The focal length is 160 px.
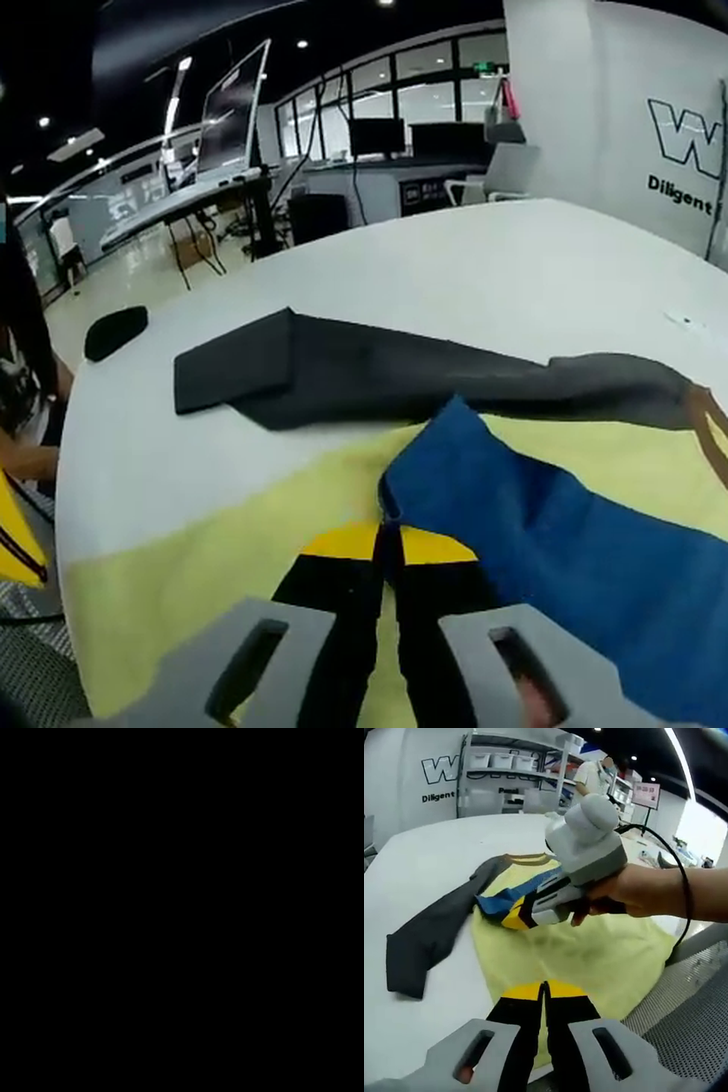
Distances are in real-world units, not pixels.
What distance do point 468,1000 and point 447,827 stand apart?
839 mm

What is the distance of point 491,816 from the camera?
896 millimetres

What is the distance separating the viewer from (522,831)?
655 mm

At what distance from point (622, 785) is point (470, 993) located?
503.6 cm

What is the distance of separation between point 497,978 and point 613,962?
0.558ft

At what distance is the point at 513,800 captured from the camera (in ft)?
6.776

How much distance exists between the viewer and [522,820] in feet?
2.786

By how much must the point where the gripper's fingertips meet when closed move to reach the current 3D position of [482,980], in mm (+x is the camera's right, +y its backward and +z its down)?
(-68, -49, 36)

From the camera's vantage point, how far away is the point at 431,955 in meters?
0.174

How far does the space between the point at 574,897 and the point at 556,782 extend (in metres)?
3.399

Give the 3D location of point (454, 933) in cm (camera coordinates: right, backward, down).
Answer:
(-13.5, -21.0, 3.5)

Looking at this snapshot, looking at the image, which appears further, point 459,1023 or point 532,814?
point 532,814

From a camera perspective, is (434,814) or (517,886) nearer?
(517,886)

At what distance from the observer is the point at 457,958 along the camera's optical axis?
186 mm

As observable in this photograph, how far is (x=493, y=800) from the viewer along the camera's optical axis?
1.588 meters

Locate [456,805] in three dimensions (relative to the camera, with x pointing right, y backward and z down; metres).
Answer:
(-1.383, -1.864, -1.660)

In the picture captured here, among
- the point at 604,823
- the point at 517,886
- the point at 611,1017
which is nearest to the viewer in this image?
the point at 604,823

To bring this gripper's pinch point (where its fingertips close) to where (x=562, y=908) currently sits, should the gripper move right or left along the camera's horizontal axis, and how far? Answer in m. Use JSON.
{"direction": "right", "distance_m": 0.027}

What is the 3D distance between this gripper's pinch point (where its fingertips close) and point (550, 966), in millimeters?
85

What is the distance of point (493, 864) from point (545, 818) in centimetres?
89.8

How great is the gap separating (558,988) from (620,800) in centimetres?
461.9

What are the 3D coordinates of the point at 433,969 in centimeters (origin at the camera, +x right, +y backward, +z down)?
(-14.7, -16.4, 7.9)

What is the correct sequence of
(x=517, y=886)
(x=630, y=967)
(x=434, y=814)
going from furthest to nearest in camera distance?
(x=434, y=814) → (x=517, y=886) → (x=630, y=967)

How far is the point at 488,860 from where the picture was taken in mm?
357

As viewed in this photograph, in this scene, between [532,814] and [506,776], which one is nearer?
[532,814]

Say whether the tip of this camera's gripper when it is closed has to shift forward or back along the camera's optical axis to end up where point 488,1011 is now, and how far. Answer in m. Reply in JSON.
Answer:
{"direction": "forward", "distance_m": 0.022}

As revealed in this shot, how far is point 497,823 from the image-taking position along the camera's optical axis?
2.411 ft
